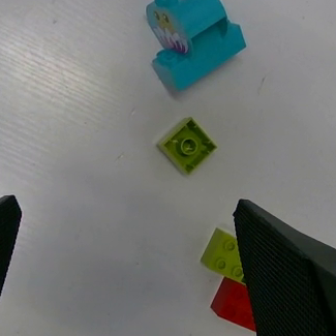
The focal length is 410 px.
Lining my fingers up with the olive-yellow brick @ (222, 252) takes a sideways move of 0.070m right.
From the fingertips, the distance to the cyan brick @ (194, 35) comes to 0.159m.
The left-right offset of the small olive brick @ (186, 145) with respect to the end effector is 0.040m right.
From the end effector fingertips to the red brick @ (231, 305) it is 0.219m.
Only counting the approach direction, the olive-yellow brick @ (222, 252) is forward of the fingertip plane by 0.066m.
